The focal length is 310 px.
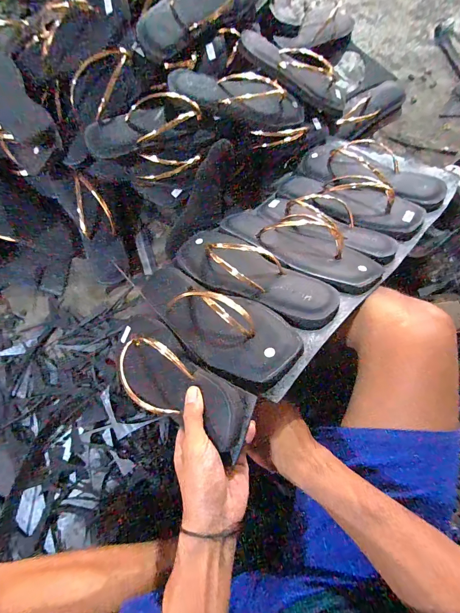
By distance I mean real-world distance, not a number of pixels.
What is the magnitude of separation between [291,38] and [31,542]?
3.372 feet

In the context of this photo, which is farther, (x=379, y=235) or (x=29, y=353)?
(x=29, y=353)

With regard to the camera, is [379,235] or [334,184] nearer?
[379,235]

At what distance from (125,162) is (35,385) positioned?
42.7 centimetres

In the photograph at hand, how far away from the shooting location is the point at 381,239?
493mm

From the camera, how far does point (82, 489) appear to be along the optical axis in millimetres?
514

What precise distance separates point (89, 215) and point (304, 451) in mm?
513

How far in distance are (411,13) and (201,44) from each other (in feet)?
2.01

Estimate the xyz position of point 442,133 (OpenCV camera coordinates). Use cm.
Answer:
(46.8, -38.2, 69.4)

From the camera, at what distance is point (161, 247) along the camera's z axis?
2.042 ft

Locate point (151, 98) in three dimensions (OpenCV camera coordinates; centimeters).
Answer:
(-13.6, -36.0, 54.5)

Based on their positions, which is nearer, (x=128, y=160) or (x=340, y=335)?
(x=340, y=335)

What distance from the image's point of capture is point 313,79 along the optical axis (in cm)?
62.8

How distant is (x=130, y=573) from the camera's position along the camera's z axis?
14.34 inches

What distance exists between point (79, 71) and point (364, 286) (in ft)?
1.80

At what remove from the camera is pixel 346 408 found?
1.350ft

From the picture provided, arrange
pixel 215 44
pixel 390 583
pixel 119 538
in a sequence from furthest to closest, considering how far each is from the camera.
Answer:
pixel 215 44, pixel 119 538, pixel 390 583

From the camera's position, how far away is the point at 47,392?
1.806 ft

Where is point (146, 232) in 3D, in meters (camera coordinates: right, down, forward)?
(-0.162, -0.144, 0.610)

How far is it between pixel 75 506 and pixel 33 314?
0.34m

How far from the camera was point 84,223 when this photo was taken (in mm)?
562

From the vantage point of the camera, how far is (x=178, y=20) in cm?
51.2

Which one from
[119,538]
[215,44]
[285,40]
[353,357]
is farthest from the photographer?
[285,40]
